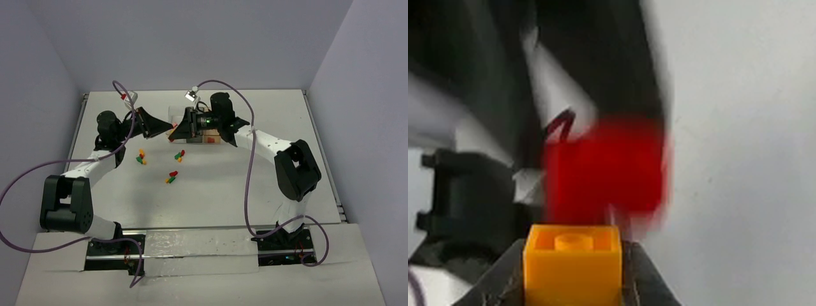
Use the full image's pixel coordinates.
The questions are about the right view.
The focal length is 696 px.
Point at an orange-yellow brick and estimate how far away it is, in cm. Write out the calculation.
Position in the image: (573, 264)
Edge pixels: (523, 272), (621, 272)
Size in pixels = 621 - 523 = 98 px
Physical size ≈ 1.6 cm
Depth = focal length · physical size / size in pixels = 696 · 1.6 / 98 = 11.4 cm
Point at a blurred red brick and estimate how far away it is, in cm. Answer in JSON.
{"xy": [605, 174], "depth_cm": 10.6}
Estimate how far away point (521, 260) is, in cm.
12.8
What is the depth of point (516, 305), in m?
0.110
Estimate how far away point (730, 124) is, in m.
0.471
